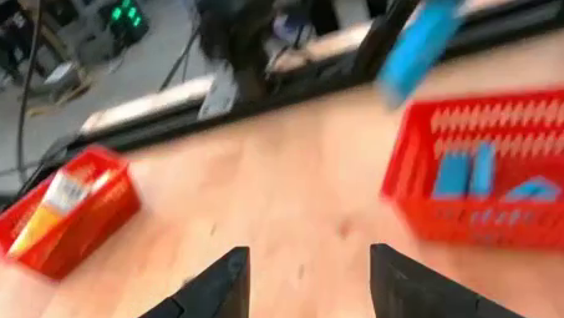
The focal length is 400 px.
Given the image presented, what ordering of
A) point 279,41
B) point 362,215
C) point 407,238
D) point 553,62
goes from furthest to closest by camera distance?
point 279,41 > point 553,62 > point 362,215 > point 407,238

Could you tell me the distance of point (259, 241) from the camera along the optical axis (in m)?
0.35

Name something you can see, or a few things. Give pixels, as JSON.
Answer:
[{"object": "blue block", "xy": [421, 29]}]

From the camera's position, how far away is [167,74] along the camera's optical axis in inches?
133.71

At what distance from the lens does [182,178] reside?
0.48m

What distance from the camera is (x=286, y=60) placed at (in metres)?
0.56

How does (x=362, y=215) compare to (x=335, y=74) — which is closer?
(x=362, y=215)

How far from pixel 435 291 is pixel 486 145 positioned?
271 millimetres

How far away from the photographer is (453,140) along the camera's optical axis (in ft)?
1.05

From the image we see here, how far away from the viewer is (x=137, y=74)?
12.068ft

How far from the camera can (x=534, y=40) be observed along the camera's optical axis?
17.22 inches

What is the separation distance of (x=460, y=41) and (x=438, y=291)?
0.45m

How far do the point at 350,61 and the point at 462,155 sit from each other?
0.722ft

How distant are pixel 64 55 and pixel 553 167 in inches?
180.39

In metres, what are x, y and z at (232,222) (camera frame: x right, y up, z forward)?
(-0.049, -0.062, 0.388)

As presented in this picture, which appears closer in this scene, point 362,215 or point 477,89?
point 362,215

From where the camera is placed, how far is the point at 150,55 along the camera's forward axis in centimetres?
398.2

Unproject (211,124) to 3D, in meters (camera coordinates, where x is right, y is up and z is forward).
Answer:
(-0.095, 0.046, 0.542)
